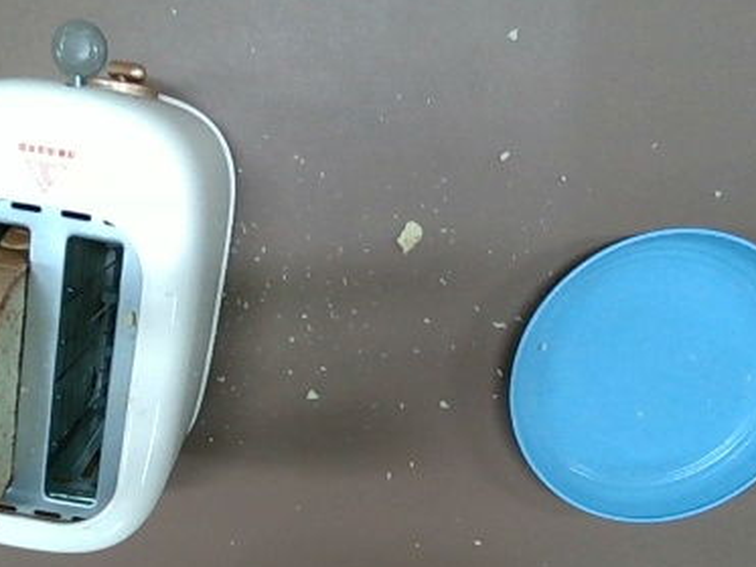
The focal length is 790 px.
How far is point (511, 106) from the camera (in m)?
0.475
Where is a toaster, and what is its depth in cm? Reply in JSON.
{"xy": [90, 165], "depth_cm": 32.9}
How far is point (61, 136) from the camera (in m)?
0.325
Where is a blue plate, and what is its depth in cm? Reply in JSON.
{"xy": [667, 365], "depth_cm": 51.8}
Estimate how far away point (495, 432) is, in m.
0.538
